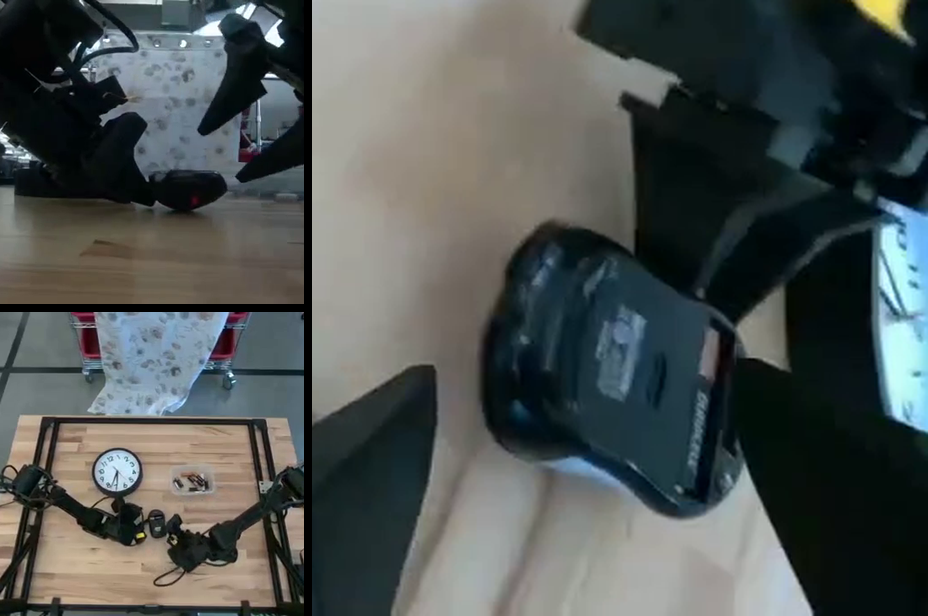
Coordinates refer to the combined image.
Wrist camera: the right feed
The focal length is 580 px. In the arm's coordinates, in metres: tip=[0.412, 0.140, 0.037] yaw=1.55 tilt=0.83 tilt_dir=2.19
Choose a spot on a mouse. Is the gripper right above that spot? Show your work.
Mouse: pixel (615, 375)
Spot straight below the gripper: (478, 385)
Gap right in the image ≈ 0.030 m
Gap up in the image ≈ 0.002 m
Image right, in the arm's axes = (cos(yaw), sin(yaw)) = (cos(1.55), sin(1.55)) = (0.021, 1.000)
Image up, in the arm's axes = (-sin(yaw), cos(yaw)) = (-1.000, 0.021)
Move = gap right · image right + gap up · image up = 0.030 · (0.021, 1.000) + 0.002 · (-1.000, 0.021) = (-0.001, 0.030) m
Target = tip + move = (0.412, 0.140) + (-0.001, 0.030) = (0.411, 0.170) m
Length of the move = √((-0.001)² + 0.030²) = 0.030 m
Lined up (within 0.02 m)? 0.030 ≥ 0.02, so no
